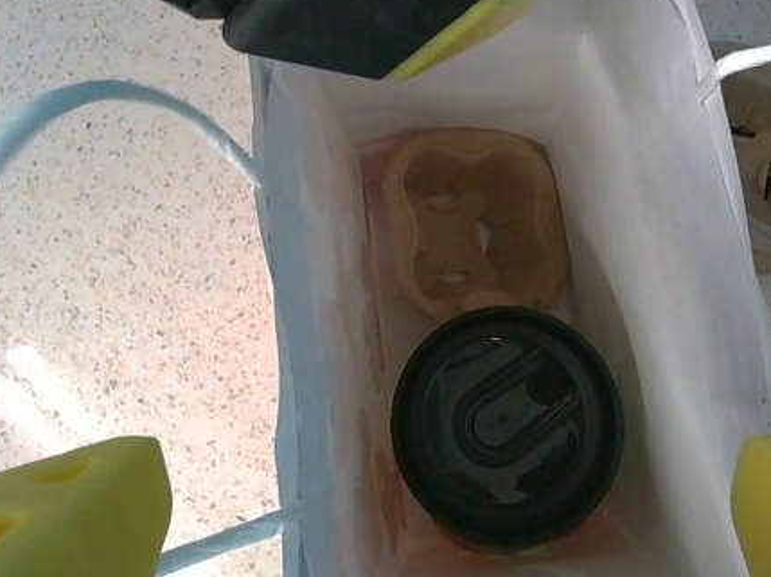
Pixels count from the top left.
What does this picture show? It shows a view down into a white bag holding a round, black-lidded container and a brown molded carrier, with parts of a yellow and black gripper at the edges.
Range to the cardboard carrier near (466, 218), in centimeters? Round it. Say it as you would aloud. Forty-one centimetres
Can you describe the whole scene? An open white bag with cord handles stands on a pale, speckled surface, with a black-lidded container and a brown molded tray inside it. Yellow gripper fingers reach in from the lower left and right, and a black and yellow part hangs over the top. Part of another brown object is visible at the right edge.
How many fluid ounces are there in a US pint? There are 16 US fluid ounces in a US pint.
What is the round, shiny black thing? It is a lid, which looks like the kind used on a takeout cup.
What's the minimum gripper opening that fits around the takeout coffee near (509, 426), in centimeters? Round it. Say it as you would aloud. Nine centimetres
